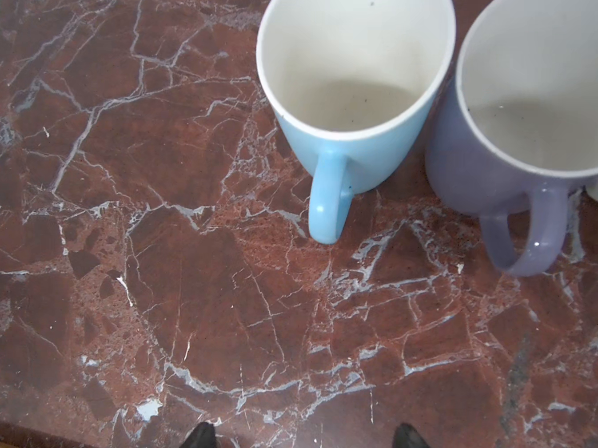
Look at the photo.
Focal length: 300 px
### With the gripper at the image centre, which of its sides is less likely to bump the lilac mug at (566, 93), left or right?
left

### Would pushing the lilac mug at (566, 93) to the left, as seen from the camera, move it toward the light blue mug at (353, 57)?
yes

